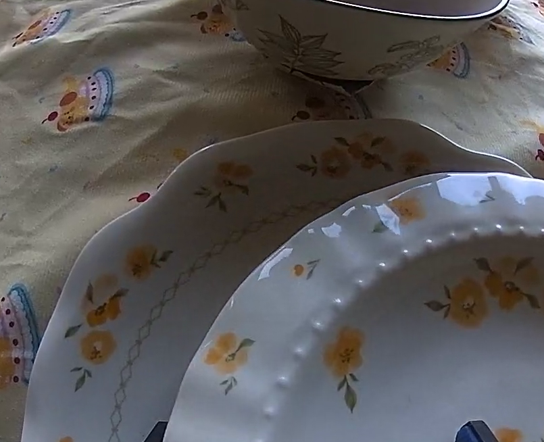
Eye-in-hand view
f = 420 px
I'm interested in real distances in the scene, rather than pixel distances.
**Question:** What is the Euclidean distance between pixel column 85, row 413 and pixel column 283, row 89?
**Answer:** 150 mm

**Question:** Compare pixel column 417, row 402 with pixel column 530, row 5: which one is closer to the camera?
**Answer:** pixel column 417, row 402

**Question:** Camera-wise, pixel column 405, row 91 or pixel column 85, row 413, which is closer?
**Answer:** pixel column 85, row 413

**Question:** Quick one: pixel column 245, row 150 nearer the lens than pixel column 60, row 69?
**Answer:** yes

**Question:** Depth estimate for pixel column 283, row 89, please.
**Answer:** 183 mm

